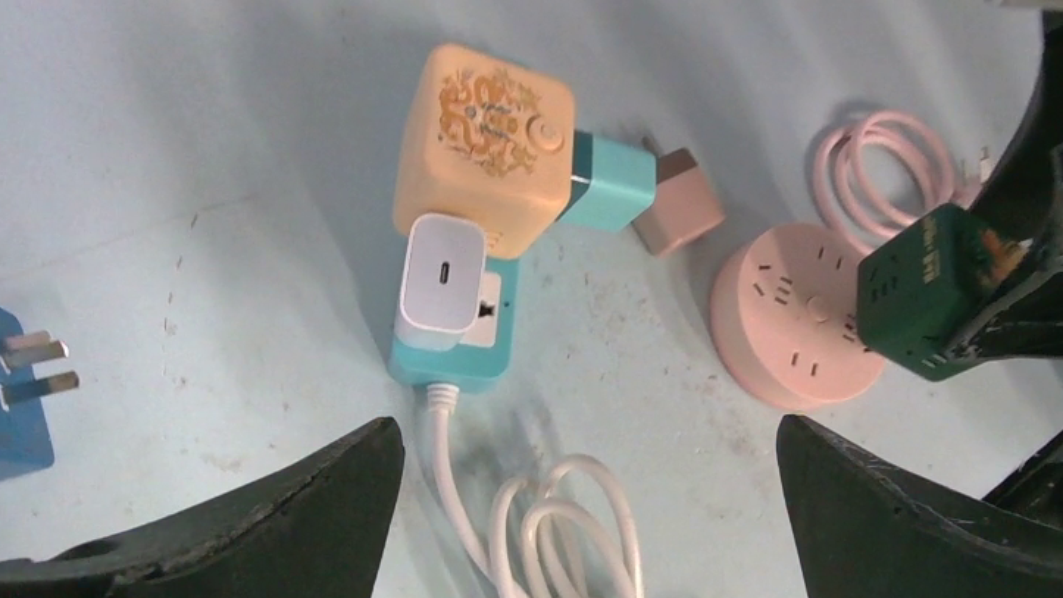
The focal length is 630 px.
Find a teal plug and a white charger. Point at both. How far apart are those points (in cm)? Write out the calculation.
Teal plug: pixel (615, 168), depth ≈ 26.5 cm
White charger: pixel (446, 253), depth ≈ 22.5 cm
Difference across the image ≈ 7.4 cm
Depth difference = 26.5 − 22.5 = 4.0 cm
Distance = √(difference across the image² + depth difference²) = √(7.4² + 4.0²) = 8.4 cm
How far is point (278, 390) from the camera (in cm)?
26.3
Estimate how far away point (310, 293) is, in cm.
27.7
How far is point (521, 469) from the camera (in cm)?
29.2
